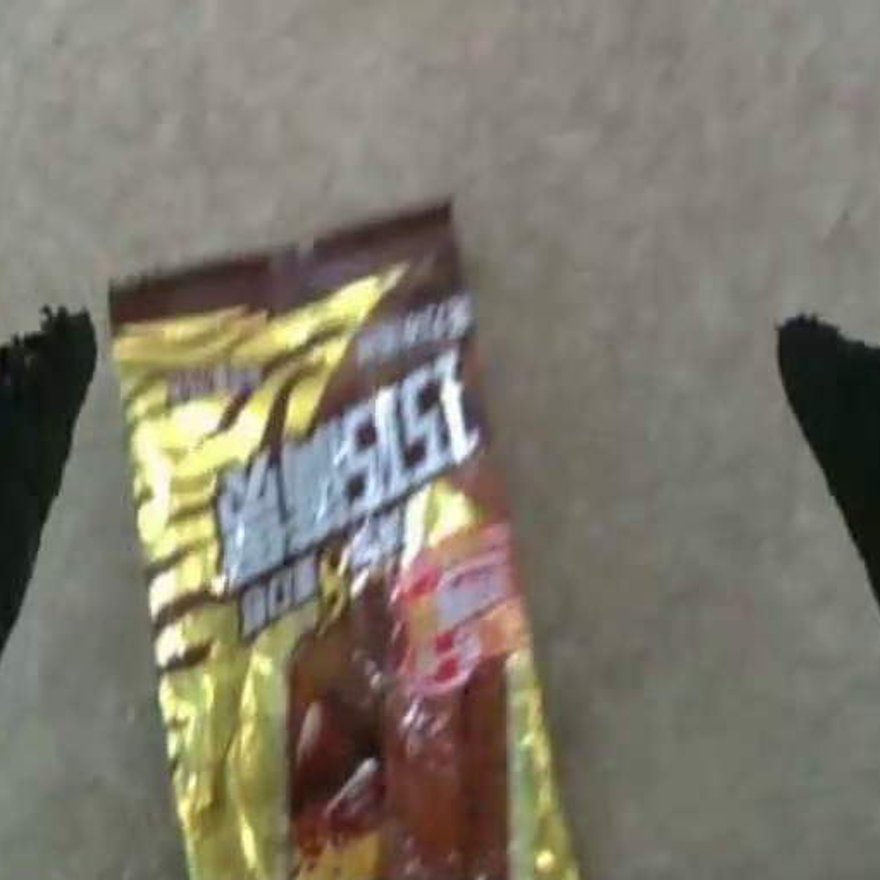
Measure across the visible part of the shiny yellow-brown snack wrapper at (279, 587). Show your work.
True span: about 7.3 cm
Edges: (150, 611), (512, 545)
Apparent span = sqrt((512 - 150)^2 + (611 - 545)^2) = 368 px
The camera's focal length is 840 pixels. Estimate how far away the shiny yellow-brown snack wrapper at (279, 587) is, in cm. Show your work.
Depth = focal length * true span / apparent span = 840 * 7.3 / 368 = 16.7 cm
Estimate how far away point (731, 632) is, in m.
0.185
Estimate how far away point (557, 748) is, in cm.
18.0
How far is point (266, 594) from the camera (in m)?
0.166
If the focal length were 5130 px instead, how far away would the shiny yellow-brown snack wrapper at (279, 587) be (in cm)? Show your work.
Depth = focal length * true span / apparent span = 5130 * 7.3 / 368 = 101.8 cm
